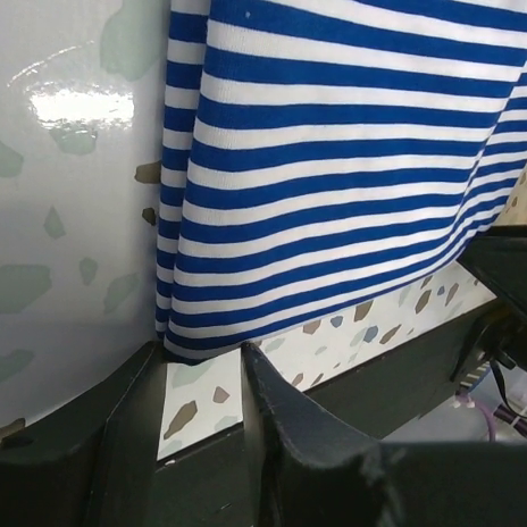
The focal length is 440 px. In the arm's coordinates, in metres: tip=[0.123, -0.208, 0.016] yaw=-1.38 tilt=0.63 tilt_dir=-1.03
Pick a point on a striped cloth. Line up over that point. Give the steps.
Striped cloth: pixel (348, 136)
Spot straight below the gripper: (200, 349)
Error right in the picture: about 0.043 m
Error up in the picture: about 0.067 m
Picture right, in the arm's axes = (cos(yaw), sin(yaw)) = (cos(-1.38), sin(-1.38)) = (0.190, -0.982)
Picture up, in the arm's axes = (-sin(yaw), cos(yaw)) = (0.982, 0.190)
Move = error right * picture right + error up * picture up = 0.043 * (0.190, -0.982) + 0.067 * (0.982, 0.190) = (0.074, -0.029) m
New position = tip + move = (0.123, -0.208) + (0.074, -0.029) = (0.197, -0.237) m
Distance to move = sqrt(0.074^2 + (-0.029)^2) = 0.079 m
Lined up before the move (within 0.02 m)? 0.079 >= 0.02, so no
